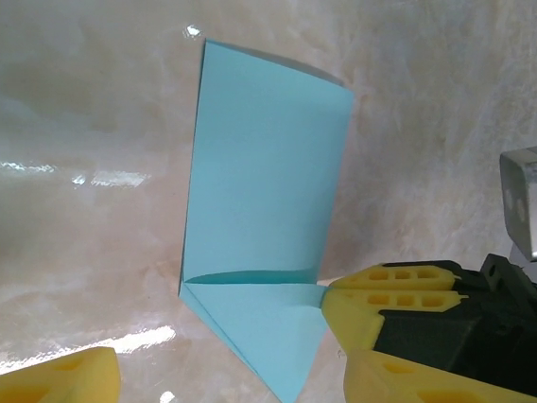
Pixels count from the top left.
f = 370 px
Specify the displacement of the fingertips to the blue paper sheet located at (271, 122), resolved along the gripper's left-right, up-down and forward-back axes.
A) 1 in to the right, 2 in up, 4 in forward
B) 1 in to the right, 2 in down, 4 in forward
A) 1 in to the right, 2 in up, 4 in forward
